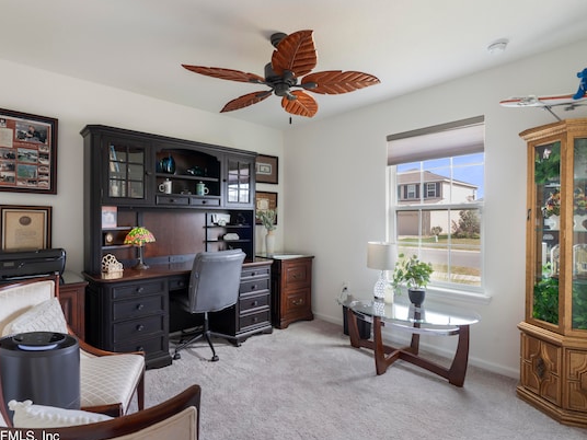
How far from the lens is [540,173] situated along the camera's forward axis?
2465 mm

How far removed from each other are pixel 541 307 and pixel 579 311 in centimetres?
23

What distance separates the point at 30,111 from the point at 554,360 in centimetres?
454

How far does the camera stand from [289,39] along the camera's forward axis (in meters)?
1.69

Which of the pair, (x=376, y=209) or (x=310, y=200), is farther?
(x=310, y=200)

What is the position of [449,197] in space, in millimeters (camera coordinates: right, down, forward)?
(1538, -219, 3278)

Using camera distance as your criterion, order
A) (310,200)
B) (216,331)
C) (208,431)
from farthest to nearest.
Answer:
(310,200), (216,331), (208,431)

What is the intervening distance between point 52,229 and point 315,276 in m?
2.97

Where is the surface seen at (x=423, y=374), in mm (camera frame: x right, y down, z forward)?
(1098, 1314, 2794)

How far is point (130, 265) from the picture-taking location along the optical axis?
11.1ft

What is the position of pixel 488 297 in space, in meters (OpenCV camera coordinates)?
(1.72, 0.68, 2.92)

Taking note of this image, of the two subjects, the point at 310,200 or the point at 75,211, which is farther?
the point at 310,200

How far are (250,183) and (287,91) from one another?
1853 mm

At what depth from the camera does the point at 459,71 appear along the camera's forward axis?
117 inches

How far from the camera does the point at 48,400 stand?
1188 mm

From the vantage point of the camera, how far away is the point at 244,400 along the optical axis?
237 cm

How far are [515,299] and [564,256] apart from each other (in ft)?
2.17

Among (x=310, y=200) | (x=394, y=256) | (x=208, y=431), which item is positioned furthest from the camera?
(x=310, y=200)

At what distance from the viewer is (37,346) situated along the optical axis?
123 centimetres

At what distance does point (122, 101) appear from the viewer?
3384 millimetres

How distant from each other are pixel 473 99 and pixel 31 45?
12.1 ft

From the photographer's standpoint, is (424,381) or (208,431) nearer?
(208,431)

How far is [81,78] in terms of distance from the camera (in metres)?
3.10
